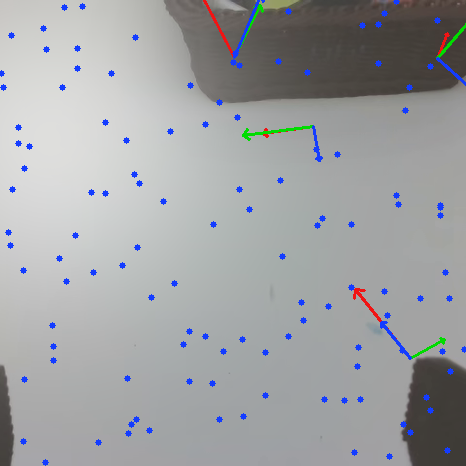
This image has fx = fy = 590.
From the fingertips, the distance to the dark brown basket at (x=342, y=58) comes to 437 mm.
